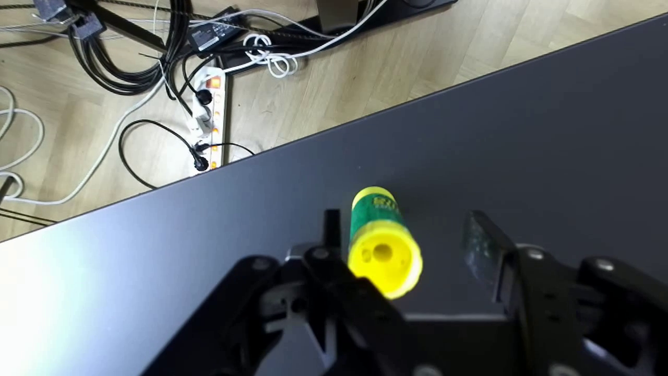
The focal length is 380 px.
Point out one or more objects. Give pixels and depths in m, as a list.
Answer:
- stick (384, 256): 0.175 m
- power strip (211, 115): 1.137 m

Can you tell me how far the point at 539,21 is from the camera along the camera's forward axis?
109.9 centimetres

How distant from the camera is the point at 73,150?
1.166m

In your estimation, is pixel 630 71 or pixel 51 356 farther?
pixel 51 356

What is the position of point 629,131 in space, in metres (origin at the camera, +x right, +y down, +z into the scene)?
(0.202, -0.040, 0.264)

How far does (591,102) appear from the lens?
0.864 feet

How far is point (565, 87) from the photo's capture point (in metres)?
0.263

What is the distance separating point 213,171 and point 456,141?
0.586 ft

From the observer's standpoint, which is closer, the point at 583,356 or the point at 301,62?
the point at 583,356

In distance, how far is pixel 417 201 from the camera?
0.911 ft

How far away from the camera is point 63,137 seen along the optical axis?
3.811 ft

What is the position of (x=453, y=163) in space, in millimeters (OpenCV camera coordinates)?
(84, -19, 272)

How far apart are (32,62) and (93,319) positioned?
1.204 m

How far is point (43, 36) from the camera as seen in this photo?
1.124m

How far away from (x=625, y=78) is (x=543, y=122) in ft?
0.198

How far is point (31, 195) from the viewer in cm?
118.6

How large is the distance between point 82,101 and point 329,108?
74.0 cm

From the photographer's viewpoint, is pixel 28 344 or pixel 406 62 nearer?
pixel 28 344
